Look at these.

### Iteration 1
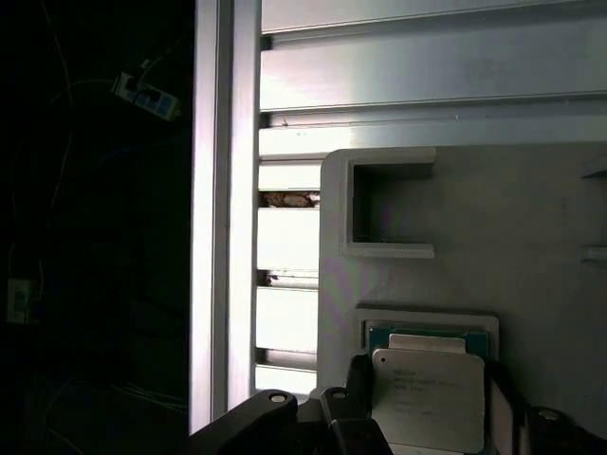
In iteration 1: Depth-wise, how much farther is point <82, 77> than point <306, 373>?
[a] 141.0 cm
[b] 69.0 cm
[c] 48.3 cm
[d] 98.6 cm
[d] 98.6 cm
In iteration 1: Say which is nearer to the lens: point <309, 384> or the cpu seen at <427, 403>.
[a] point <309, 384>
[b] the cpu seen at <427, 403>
[b] the cpu seen at <427, 403>

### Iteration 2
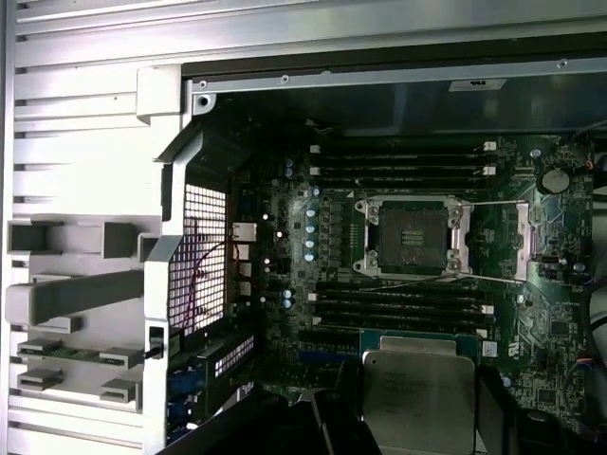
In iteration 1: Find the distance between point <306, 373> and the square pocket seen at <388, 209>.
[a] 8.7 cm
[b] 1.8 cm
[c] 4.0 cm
[a] 8.7 cm
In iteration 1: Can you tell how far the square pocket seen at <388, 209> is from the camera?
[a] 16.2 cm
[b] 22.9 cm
[a] 16.2 cm
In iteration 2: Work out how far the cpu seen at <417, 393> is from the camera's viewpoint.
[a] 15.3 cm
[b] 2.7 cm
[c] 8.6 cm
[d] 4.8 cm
[a] 15.3 cm
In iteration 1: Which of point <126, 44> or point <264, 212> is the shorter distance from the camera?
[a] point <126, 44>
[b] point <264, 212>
[b] point <264, 212>
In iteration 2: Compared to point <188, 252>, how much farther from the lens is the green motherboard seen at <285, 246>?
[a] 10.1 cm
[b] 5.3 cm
[a] 10.1 cm
